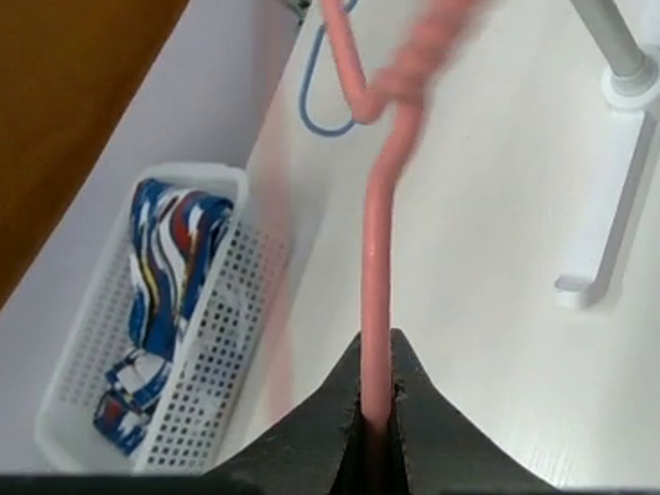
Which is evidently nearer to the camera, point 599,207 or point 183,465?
point 599,207

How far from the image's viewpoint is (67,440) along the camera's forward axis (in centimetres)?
83.1

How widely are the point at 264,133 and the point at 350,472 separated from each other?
2.799ft

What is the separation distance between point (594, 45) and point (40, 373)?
70.3 cm

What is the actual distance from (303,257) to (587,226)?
1.101 ft

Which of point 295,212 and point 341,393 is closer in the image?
point 341,393

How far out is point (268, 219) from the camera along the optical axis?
73.7 centimetres

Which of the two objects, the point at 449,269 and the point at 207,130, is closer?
the point at 449,269

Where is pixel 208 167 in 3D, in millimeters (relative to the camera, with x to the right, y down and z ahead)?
(-127, -85, 764)

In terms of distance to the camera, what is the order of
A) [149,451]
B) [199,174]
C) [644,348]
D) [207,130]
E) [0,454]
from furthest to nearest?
[207,130] → [0,454] → [199,174] → [149,451] → [644,348]

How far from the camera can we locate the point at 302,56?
917 mm

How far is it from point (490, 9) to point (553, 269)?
28.7cm

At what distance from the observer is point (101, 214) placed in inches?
34.55

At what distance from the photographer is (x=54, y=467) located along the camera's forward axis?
86.3 centimetres

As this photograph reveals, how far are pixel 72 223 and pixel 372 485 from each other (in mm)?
821

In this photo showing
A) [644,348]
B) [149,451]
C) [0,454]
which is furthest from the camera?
[0,454]

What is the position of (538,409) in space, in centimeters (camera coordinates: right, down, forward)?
(15.4, 11.9, 50.5)

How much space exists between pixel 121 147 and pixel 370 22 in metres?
0.34

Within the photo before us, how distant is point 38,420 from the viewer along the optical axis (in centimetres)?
83.6

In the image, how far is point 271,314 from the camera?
0.77 meters

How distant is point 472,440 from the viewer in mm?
90

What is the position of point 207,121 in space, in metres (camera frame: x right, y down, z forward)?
(-0.161, -0.168, 0.951)

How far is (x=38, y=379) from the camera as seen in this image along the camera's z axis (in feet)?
2.79
